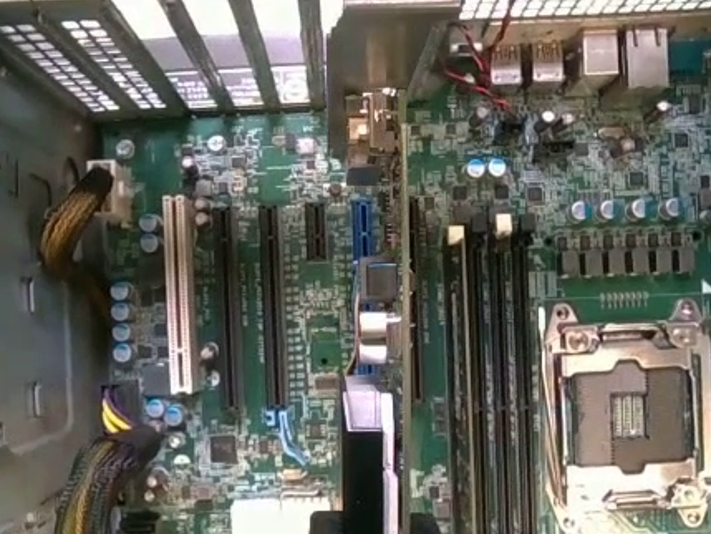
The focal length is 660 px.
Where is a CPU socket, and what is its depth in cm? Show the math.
Location: (630, 441)
Opposite edges: (627, 324), (632, 509)
Apparent size = √((632 - 627)² + (509 - 324)²) = 185 px
True size ≈ 8.2 cm
Depth = focal length × true size / apparent size = 660 × 8.2 / 185 = 29.3 cm
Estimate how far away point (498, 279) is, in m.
0.286
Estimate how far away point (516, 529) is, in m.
0.290
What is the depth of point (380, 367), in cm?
16.0
